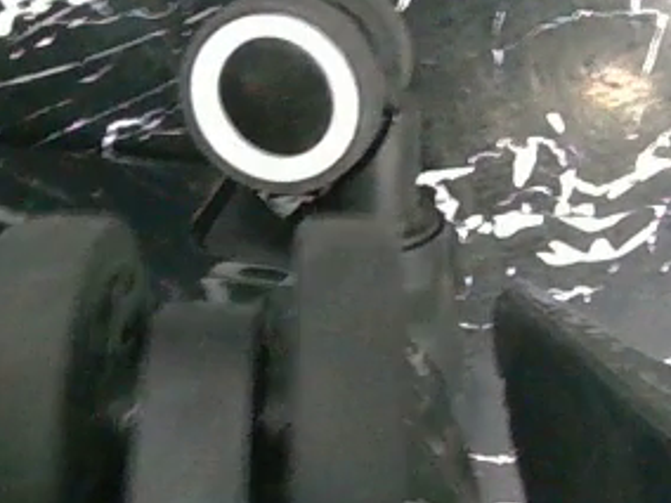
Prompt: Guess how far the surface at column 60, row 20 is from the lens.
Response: ~29.2 centimeters

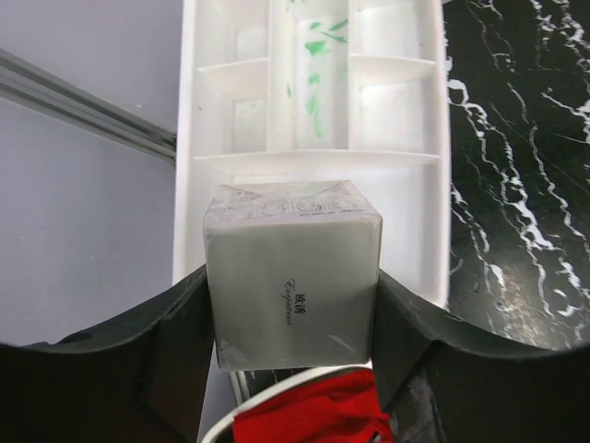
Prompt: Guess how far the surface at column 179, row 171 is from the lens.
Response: ~23.4 centimeters

